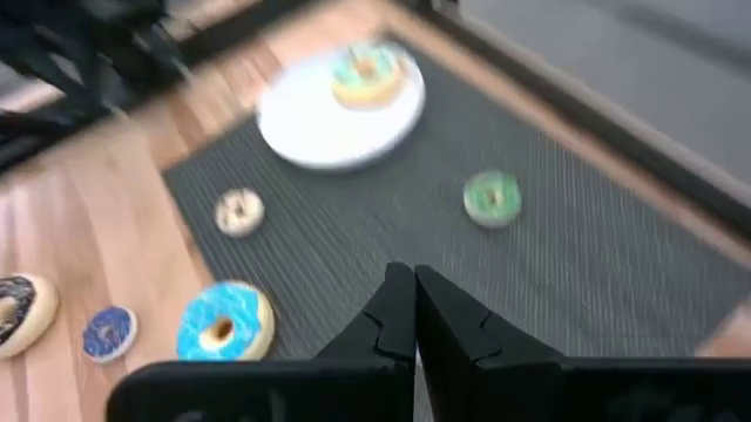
<question>With x counting up from the image's left edge, would assigning the green donut at (x=491, y=188)'s x to the small blue donut at (x=110, y=328) by mistake give an x that is too small or too large?</question>
<answer>too large</answer>
<question>Measuring horizontal pixel position from the image's left edge, is the green donut at (x=491, y=188) farther from that edge than the small blue donut at (x=110, y=328)?</question>
<answer>yes</answer>
